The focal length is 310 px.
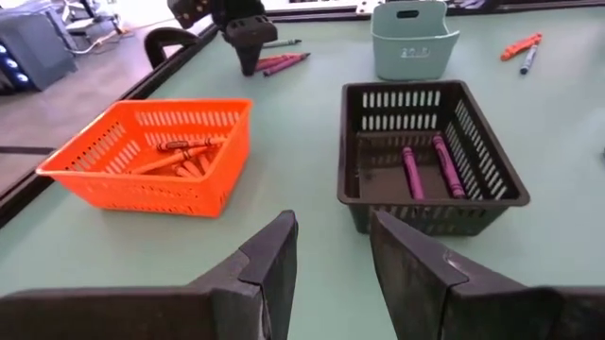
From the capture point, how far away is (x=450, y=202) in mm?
186

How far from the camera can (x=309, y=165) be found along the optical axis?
0.303 metres

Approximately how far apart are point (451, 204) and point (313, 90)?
0.901 feet

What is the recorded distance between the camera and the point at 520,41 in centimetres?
44.4

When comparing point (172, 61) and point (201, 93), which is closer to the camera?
point (201, 93)

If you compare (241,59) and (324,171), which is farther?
(241,59)

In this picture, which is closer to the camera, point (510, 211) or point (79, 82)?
point (510, 211)

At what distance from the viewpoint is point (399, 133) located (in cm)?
31.5

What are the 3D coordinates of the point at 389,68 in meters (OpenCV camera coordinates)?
(0.109, -0.135, 0.394)

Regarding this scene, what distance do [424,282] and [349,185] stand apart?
164 millimetres

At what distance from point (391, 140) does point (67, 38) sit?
3.946 metres

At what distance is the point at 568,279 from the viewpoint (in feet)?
0.638

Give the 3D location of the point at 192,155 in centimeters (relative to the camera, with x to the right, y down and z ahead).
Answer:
(-11.3, -1.8, 30.6)

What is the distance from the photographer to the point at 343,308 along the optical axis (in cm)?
19.2

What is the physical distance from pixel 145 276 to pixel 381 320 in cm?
16.8

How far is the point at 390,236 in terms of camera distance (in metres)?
0.084

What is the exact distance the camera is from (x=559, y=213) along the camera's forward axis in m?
0.234

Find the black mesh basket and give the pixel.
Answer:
(426, 155)

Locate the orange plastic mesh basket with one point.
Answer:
(151, 155)
